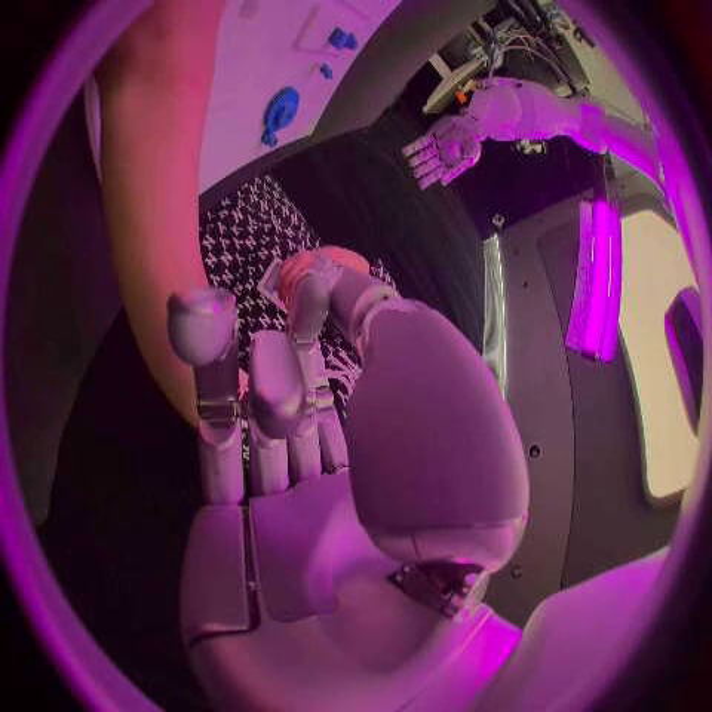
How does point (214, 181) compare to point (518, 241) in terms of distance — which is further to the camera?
point (518, 241)

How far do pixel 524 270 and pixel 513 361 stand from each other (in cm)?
85.6

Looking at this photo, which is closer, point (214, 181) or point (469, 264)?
point (214, 181)

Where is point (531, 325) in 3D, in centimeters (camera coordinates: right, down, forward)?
(162.7, -20.1, 137.1)

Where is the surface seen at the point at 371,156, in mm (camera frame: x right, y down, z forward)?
(121, -977, 1009)

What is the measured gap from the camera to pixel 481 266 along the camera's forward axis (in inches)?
78.39

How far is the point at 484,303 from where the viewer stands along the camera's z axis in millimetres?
1880

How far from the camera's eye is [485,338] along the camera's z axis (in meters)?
1.773

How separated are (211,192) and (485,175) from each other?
278.9cm

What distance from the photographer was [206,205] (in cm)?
22.6

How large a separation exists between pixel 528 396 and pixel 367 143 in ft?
6.240

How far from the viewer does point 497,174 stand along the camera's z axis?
1.623m

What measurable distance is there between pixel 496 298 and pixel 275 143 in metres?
2.346

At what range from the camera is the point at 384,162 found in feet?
3.556

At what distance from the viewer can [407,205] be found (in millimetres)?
1162

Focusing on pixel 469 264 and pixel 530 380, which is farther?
pixel 469 264

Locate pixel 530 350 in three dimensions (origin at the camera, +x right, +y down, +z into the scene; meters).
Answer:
(1.543, -0.017, 1.325)

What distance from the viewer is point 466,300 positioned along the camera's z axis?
1.549m

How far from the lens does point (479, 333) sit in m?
1.685

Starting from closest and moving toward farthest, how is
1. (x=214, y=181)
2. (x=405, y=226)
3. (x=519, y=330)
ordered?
(x=214, y=181)
(x=405, y=226)
(x=519, y=330)

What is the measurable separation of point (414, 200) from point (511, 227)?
1.743 meters

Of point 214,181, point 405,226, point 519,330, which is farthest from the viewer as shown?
point 519,330

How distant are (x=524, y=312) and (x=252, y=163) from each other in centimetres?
218.8
